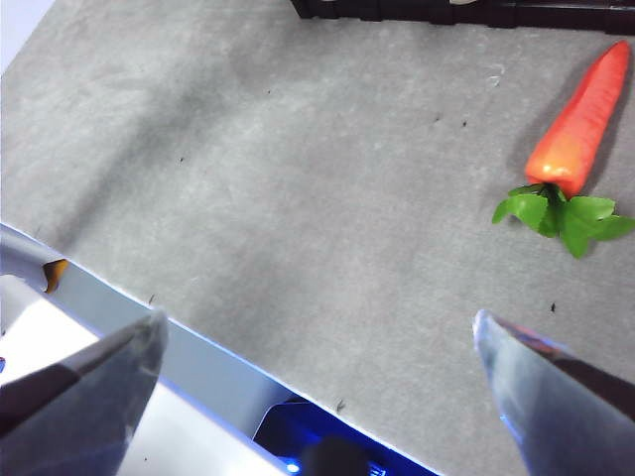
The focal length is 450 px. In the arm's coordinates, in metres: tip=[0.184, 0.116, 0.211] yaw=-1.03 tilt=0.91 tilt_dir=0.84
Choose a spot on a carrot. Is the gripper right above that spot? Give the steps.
Carrot: at (561, 161)
Where the gripper would land: (427, 406)
Gap right in the picture ≈ 0.108 m
Gap up in the picture ≈ 0.143 m
Picture right, in the arm's axes = (cos(yaw), sin(yaw)) = (cos(-1.03), sin(-1.03)) = (0.515, -0.857)
Picture up, in the arm's axes = (-sin(yaw), cos(yaw)) = (0.857, 0.515)
Move = gap right × picture right + gap up × picture up = 0.108 × (0.515, -0.857) + 0.143 × (0.857, 0.515) = (0.178, -0.019) m
New position = tip + move = (0.184, 0.116) + (0.178, -0.019) = (0.362, 0.097) m
Length of the move = √(0.178² + (-0.019)²) = 0.179 m
Lined up (within 0.02 m)? 0.179 ≥ 0.02, so no
